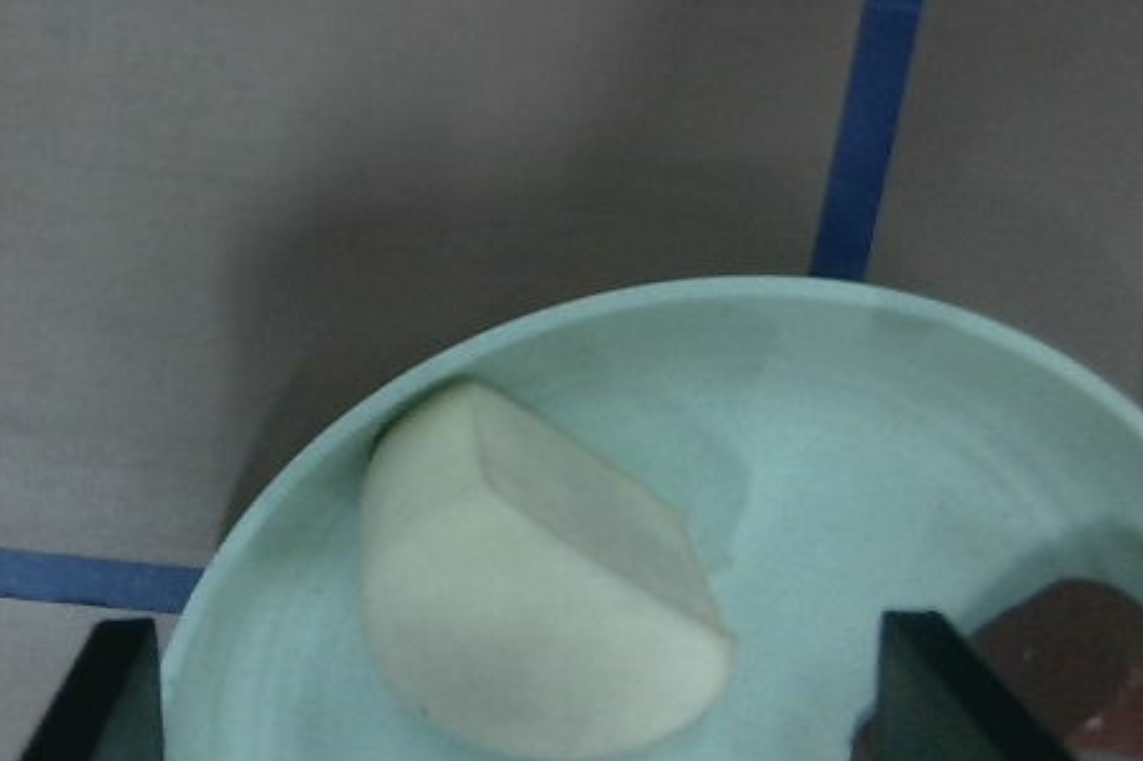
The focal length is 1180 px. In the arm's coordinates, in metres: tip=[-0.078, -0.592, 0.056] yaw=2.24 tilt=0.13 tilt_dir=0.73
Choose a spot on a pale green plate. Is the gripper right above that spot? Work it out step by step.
Pale green plate: at (866, 451)
Where the gripper would land: (502, 588)
Gap right in the image ≈ 0.068 m
Gap up in the image ≈ 0.004 m
Image right, in the arm's axes = (cos(yaw), sin(yaw)) = (cos(2.24), sin(2.24)) = (-0.620, 0.784)
Image up, in the arm's axes = (-sin(yaw), cos(yaw)) = (-0.784, -0.620)
Move = gap right * image right + gap up * image up = 0.068 * (-0.620, 0.784) + 0.004 * (-0.784, -0.620) = (-0.045, 0.051) m
Goal = tip + move = (-0.078, -0.592) + (-0.045, 0.051) = (-0.123, -0.541) m
Length of the move = sqrt((-0.045)^2 + 0.051^2) = 0.068 m
Lined up (within 0.02 m)? 0.068 >= 0.02, so no
